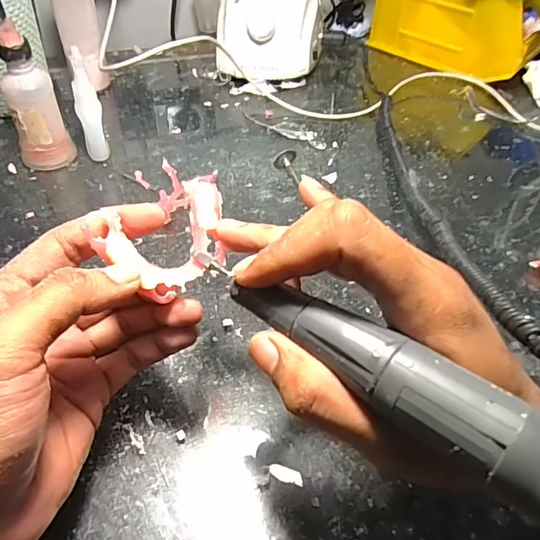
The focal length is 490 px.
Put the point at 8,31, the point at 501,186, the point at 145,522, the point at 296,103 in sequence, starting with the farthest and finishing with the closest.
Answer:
the point at 296,103
the point at 501,186
the point at 8,31
the point at 145,522

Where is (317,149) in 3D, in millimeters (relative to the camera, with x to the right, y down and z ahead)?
(42, -108, 440)

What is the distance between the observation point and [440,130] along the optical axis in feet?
1.537

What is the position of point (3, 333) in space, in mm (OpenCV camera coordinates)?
(-89, 21, 159)

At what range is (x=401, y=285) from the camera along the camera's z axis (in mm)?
160

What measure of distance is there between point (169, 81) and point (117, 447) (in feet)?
1.299

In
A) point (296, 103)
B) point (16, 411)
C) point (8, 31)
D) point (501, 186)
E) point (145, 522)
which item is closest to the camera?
point (16, 411)

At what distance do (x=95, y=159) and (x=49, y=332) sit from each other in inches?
10.96

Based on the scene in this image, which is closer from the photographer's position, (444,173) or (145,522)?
(145,522)

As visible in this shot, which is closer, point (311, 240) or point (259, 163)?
point (311, 240)

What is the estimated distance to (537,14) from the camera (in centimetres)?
51.8

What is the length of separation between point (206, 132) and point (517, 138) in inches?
11.33

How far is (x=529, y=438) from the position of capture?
0.133 meters

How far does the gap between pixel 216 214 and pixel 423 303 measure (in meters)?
0.111

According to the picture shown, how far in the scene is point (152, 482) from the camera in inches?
9.27

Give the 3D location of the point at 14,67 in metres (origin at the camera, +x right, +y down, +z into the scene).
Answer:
(-0.185, -0.147, 0.350)

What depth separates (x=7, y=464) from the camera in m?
0.157

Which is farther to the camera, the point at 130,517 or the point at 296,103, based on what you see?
the point at 296,103

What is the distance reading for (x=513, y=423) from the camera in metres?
0.136

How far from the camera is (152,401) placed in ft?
0.865

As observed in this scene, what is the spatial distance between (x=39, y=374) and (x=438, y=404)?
5.22 inches

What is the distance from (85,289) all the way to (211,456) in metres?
0.116

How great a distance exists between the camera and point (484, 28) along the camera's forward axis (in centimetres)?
49.6
